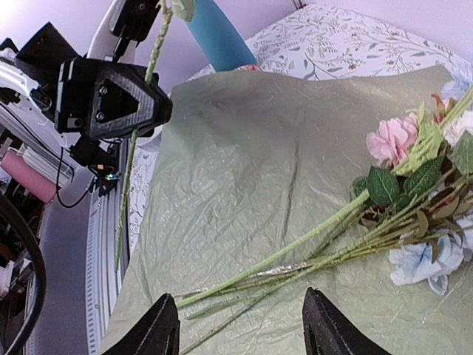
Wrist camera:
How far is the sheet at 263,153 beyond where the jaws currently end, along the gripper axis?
around 279 mm

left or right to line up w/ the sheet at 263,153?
right

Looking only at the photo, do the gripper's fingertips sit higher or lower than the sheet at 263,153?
lower

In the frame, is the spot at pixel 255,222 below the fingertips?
no

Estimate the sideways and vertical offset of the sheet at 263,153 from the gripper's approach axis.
37 mm right, 37 mm down

